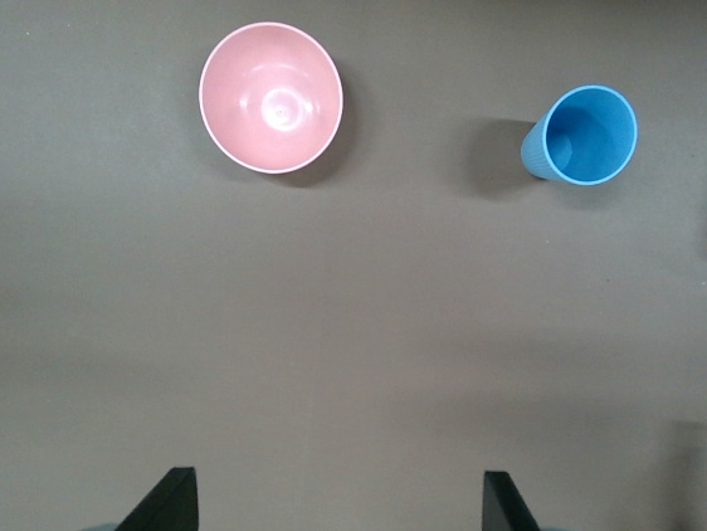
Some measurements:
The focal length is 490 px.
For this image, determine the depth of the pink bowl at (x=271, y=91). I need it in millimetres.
499
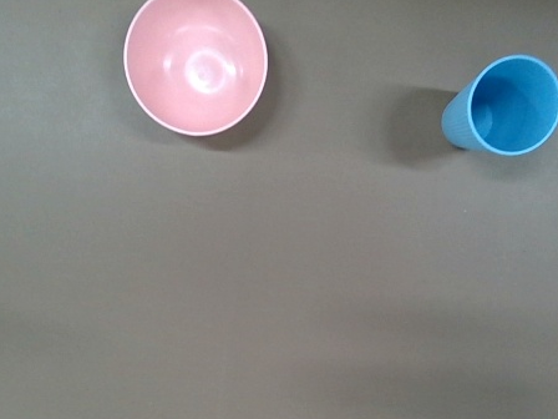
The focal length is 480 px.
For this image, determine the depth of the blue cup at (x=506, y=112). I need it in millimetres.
486
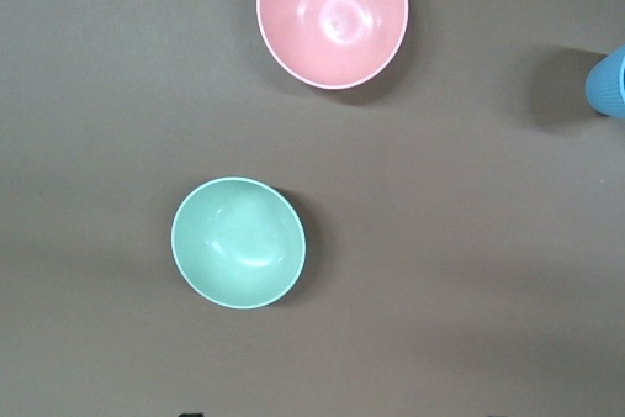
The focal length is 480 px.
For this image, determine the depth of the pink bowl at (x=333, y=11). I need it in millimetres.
467
